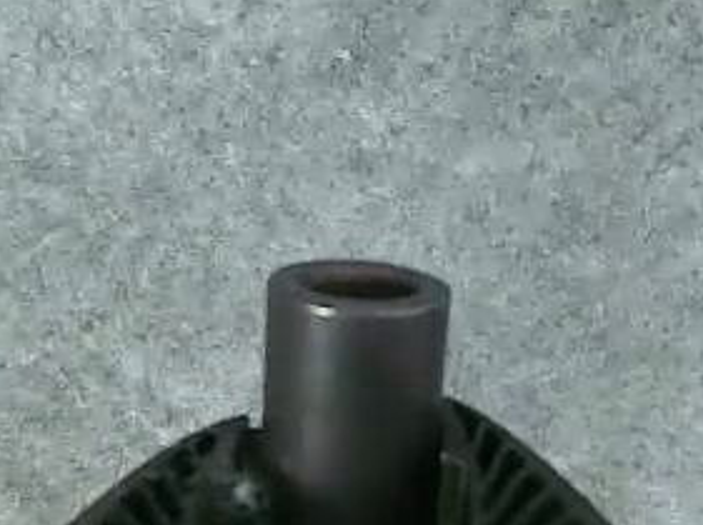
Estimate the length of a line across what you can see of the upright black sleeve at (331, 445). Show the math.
True span ≈ 1.9 cm
Edges: (258, 442), (438, 451)
Span in pixels = √((438 − 258)² + (451 − 442)²) = 180 px
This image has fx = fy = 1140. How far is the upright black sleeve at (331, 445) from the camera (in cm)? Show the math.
Depth = focal length × true span / span in pixels = 1140 × 1.9 / 180 = 12.0 cm
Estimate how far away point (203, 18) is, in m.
0.225
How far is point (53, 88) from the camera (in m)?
0.228
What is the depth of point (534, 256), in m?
0.231
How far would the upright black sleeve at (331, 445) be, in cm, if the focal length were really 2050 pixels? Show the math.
Depth = focal length × true span / span in pixels = 2050 × 1.9 / 180 = 21.6 cm
